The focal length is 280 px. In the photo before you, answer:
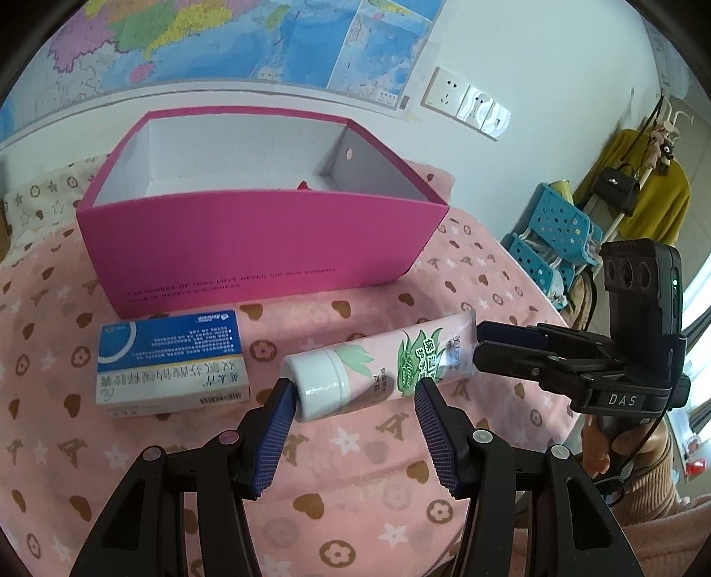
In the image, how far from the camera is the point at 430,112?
42.8 centimetres

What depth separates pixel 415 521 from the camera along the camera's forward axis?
13.3 centimetres

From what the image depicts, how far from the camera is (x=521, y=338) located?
18.2 centimetres

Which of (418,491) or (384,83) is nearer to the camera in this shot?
(418,491)

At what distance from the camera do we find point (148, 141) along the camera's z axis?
243mm

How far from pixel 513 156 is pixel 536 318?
485 mm

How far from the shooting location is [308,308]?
23.3cm

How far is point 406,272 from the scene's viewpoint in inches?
11.80

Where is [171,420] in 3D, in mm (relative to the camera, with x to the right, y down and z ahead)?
(-120, 82, 134)

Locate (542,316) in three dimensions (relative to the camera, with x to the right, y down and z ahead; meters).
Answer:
(0.291, 0.037, 0.358)

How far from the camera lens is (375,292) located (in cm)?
28.1

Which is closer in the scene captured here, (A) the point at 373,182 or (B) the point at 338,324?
(B) the point at 338,324

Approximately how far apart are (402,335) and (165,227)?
6.15 inches

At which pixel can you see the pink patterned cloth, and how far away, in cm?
[355,513], 13.0 cm

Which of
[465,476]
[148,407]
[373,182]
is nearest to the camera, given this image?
[465,476]

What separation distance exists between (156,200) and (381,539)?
246 mm

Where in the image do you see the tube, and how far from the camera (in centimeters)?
(378, 363), 13.0 centimeters

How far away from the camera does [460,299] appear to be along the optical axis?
321 mm

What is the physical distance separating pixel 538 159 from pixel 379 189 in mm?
648
